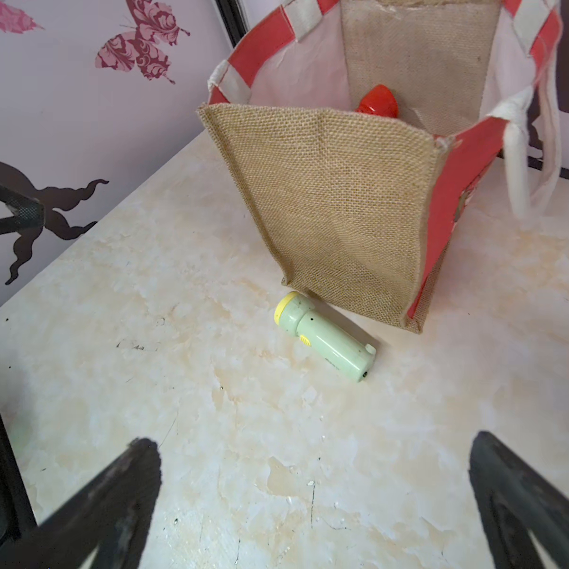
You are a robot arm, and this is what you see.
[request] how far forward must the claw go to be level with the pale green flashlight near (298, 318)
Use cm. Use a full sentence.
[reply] In the gripper's forward direction, the gap from the tips to the pale green flashlight near (298, 318) measures 24.1 centimetres.
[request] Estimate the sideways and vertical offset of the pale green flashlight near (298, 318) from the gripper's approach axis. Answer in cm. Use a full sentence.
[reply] The in-plane displacement from the gripper axis to the pale green flashlight near (298, 318) amounts to 2.0 centimetres to the left and 11.7 centimetres down.
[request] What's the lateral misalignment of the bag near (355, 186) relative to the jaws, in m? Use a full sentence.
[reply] Relative to the jaws, the side-to-side position of the bag near (355, 186) is 0.029 metres to the right.
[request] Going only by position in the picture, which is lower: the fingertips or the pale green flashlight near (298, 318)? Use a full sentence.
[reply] The fingertips are lower in the picture.
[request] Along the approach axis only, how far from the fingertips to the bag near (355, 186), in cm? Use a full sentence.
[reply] Projected onto the approach axis, the distance from the fingertips to the bag near (355, 186) comes to 18.0 centimetres.
